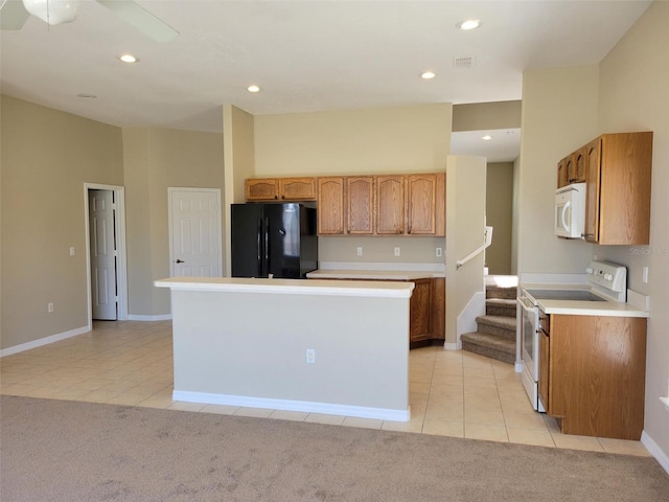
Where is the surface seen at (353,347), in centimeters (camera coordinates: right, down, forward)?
(14, 72, 332)

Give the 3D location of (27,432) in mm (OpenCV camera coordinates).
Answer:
(-2150, 1271, 3135)

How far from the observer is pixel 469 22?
3.29m

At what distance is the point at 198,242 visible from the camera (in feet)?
23.2

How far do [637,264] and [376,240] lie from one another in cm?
311

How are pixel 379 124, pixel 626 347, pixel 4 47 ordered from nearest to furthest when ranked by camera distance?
pixel 626 347
pixel 4 47
pixel 379 124

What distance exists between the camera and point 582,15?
3.18 meters

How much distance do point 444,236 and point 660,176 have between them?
2.77 metres

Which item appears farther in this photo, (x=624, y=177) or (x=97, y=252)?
(x=97, y=252)

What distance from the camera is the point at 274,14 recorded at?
10.4 ft

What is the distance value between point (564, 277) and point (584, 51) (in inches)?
78.8

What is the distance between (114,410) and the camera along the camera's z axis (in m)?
3.50

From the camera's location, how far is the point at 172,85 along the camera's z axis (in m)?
4.73

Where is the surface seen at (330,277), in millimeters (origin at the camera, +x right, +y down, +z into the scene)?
(-44, 318, 5340)

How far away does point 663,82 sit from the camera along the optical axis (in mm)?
2768

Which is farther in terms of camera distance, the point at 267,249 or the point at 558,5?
the point at 267,249

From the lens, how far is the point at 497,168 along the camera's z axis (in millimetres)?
9320

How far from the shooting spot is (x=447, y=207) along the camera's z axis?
5246mm

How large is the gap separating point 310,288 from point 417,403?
132cm

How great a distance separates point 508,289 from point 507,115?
2.48m

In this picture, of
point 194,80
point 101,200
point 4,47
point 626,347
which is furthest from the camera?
point 101,200

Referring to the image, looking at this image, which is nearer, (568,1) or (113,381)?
(568,1)

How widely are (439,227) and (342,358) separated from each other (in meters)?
2.52
